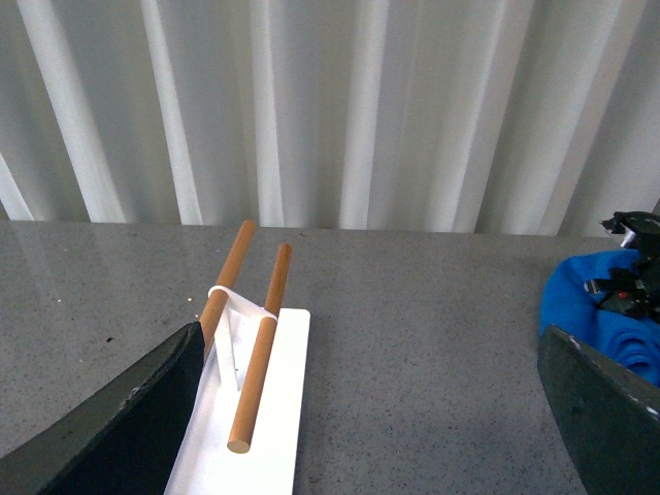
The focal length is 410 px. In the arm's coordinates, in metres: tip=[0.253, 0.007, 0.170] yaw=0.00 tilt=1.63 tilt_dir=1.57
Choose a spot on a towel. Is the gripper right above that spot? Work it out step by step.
Towel: pixel (629, 340)
Where the gripper would land: below the picture
Error right in the picture: about 0.310 m
Error up in the picture: about 0.258 m
Picture right, in the arm's axes = (cos(yaw), sin(yaw)) = (cos(0.00), sin(0.00)) = (1.000, 0.000)
Picture up, in the arm's axes = (-sin(yaw), cos(yaw)) = (0.000, 1.000)
Move = error right * picture right + error up * picture up = 0.310 * (1.000, 0.000) + 0.258 * (0.000, 1.000) = (0.310, 0.258) m
New position = tip + move = (0.253, 0.007) + (0.310, 0.258) = (0.563, 0.265) m
Distance to move = sqrt(0.310^2 + 0.258^2) = 0.403 m
Lined up (within 0.02 m)? 0.403 >= 0.02, so no
